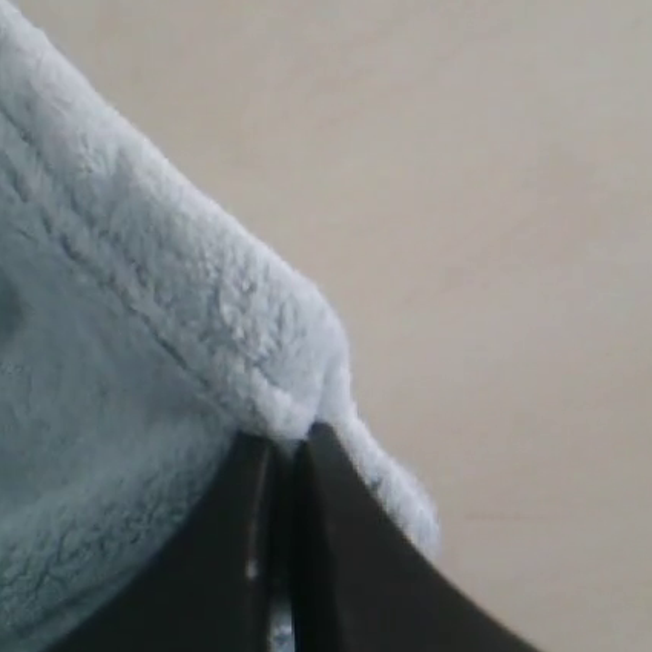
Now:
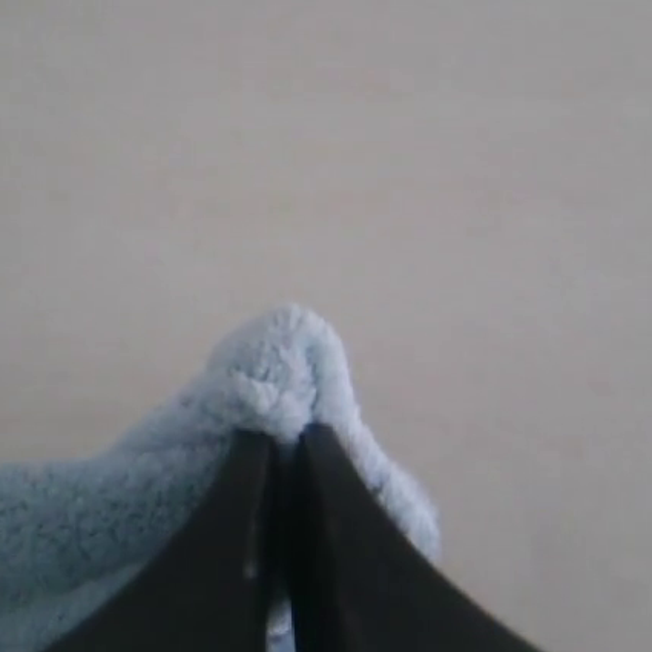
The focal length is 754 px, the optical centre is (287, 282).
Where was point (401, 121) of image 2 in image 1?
out of view
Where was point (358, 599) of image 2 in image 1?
on the gripper
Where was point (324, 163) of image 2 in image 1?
out of view
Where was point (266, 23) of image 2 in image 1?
out of view
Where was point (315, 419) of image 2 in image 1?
moved
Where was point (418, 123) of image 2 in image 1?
out of view
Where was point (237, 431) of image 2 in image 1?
on the gripper
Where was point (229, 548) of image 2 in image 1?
on the gripper
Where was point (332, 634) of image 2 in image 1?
on the gripper
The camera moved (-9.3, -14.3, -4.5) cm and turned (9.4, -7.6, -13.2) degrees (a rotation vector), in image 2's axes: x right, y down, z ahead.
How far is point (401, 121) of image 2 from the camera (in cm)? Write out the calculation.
Same point in image 1: out of view, so can't triangulate
Estimated depth ≈ 30.2 cm
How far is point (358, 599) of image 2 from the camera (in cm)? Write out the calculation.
Same point in image 1: it moves with the camera, so can't triangulate
Estimated depth ≈ 7.2 cm
